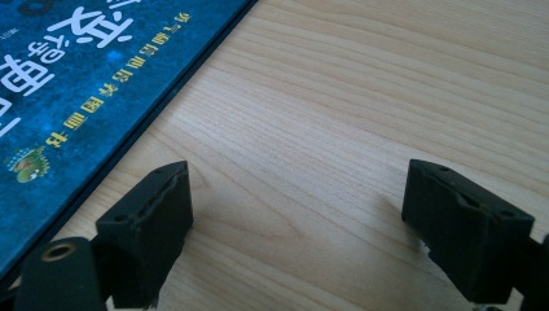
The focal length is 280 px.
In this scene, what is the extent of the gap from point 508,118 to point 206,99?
0.455 feet

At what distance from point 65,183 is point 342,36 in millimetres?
146

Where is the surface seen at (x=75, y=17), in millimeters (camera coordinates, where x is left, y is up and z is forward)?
(105, 73, 148)

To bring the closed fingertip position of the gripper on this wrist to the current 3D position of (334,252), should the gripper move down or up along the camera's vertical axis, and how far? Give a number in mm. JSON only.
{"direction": "down", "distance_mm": 27}

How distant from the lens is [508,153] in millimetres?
119

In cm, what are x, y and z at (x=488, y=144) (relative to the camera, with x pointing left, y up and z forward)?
(-9.3, 0.5, 12.1)

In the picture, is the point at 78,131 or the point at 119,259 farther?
the point at 78,131

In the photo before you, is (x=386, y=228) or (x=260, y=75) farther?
(x=260, y=75)

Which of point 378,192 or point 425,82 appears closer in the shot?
point 378,192

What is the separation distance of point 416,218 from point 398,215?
0.024 metres

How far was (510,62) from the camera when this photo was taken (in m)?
0.145

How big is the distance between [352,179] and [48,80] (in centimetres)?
14.1

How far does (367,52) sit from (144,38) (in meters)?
0.115

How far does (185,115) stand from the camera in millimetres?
127

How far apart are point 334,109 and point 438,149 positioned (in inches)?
1.86

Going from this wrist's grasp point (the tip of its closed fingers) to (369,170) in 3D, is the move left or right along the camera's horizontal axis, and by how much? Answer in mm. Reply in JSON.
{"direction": "right", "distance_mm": 30}

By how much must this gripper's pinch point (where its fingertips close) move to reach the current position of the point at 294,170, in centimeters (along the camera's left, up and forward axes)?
(0.1, 0.0, 0.2)

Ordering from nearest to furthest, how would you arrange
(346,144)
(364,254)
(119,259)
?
(119,259) < (364,254) < (346,144)

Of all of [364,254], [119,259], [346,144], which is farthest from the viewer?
[346,144]

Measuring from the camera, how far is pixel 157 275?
0.216 ft

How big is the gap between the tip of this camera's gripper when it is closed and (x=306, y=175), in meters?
0.004

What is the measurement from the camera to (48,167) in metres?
0.105

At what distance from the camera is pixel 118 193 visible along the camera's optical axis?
10.8 cm

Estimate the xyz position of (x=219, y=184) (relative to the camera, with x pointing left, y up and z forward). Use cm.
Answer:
(2.1, -1.2, 11.1)

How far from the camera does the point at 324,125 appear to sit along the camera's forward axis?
12.5 cm

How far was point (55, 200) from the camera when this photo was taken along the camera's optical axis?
0.327ft

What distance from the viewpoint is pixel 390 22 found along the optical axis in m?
0.159
